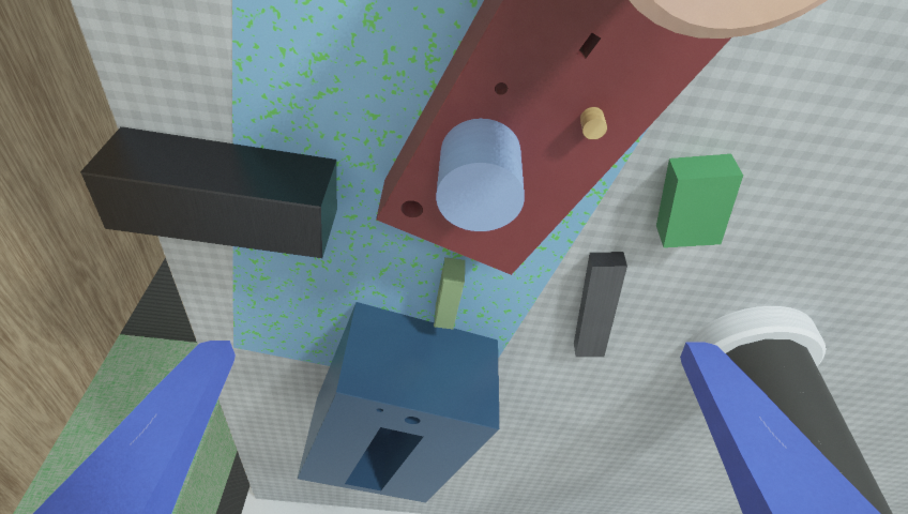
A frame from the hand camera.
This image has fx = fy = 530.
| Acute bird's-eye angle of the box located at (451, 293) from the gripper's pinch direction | 81 degrees |
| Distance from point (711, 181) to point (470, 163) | 14 cm |
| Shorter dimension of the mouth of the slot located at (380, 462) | 3 cm |
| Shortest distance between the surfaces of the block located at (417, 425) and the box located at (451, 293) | 2 cm |
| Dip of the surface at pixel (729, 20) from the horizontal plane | 0 degrees |
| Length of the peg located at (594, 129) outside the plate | 1 cm |
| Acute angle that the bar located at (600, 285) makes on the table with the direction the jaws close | 87 degrees |
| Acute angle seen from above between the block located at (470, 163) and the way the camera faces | 26 degrees |
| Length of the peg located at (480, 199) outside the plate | 3 cm |
